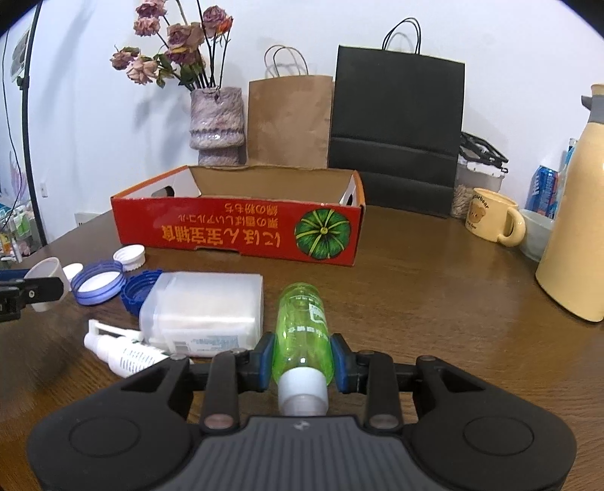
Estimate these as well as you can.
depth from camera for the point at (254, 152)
Approx. 62.1 centimeters.

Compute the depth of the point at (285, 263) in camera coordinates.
Approx. 31.5 centimeters.

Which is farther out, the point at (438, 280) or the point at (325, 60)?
The point at (325, 60).

